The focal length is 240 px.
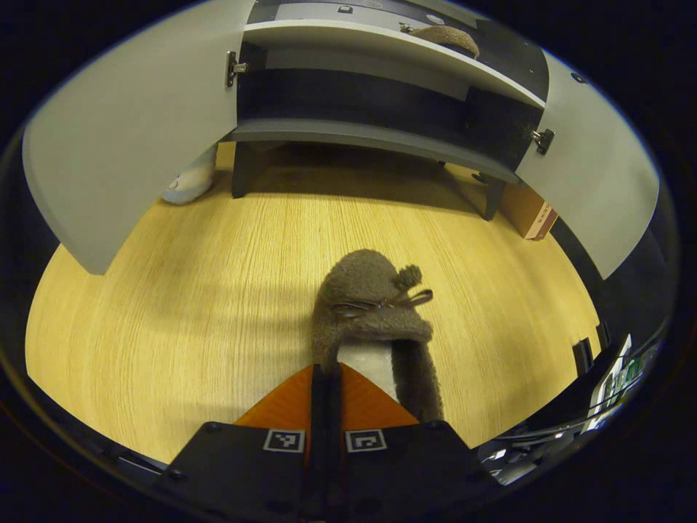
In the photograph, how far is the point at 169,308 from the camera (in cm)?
20.1

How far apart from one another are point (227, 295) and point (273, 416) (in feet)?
0.615

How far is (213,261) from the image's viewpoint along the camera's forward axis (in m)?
0.255

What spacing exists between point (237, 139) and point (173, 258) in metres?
0.195

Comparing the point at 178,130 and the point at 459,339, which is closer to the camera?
the point at 178,130

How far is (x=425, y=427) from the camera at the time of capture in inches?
2.53

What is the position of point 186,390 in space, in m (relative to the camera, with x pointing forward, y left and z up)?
(0.150, 0.152, -0.143)

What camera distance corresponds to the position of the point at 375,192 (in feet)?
1.348

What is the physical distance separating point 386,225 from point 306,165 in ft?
0.756

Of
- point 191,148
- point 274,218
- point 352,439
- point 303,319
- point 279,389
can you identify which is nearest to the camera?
point 352,439

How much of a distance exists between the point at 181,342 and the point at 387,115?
0.525 m

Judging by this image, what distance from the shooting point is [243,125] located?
0.237m

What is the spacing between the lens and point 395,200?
1.331 ft

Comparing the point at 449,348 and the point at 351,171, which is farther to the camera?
the point at 351,171

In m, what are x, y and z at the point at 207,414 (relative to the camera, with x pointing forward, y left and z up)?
(0.140, 0.126, -0.163)

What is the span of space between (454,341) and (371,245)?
0.597 ft

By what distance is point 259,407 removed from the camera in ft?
0.274

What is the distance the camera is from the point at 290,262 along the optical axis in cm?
27.7

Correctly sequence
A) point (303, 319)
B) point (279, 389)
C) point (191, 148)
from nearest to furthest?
point (279, 389) → point (191, 148) → point (303, 319)

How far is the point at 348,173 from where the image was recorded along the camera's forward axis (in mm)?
441

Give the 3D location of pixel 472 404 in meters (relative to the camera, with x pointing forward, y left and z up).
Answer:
(0.190, -0.149, -0.184)

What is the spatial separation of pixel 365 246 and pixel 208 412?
0.295 m

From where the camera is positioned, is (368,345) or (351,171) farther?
(351,171)
